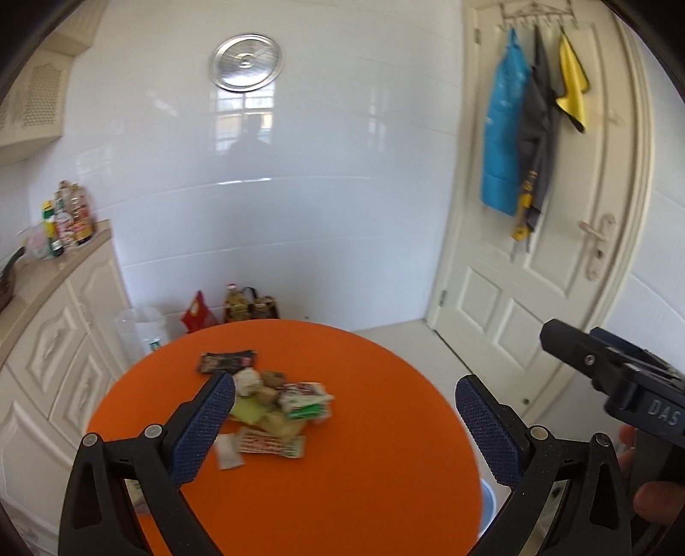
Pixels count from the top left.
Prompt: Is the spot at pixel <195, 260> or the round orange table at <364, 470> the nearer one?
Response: The round orange table at <364, 470>.

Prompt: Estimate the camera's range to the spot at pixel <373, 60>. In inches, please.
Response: 37.0 in.

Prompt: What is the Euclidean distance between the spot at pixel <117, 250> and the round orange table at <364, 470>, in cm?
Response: 139.9 cm.

